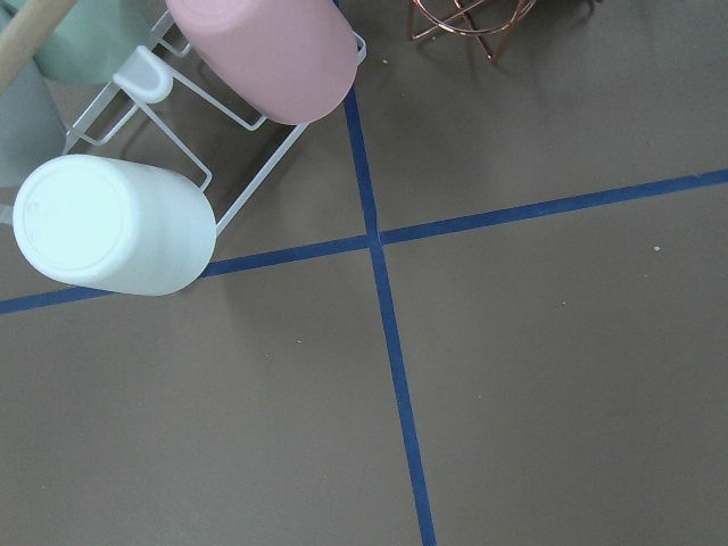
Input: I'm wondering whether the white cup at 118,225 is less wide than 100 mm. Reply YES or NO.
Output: YES
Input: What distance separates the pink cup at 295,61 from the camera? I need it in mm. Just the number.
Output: 269
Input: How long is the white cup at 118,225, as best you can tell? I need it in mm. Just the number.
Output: 97
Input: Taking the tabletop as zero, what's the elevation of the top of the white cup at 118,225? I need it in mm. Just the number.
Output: 159
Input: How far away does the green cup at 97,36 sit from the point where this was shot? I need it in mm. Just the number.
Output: 287
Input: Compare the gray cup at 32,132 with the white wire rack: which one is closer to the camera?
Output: white wire rack
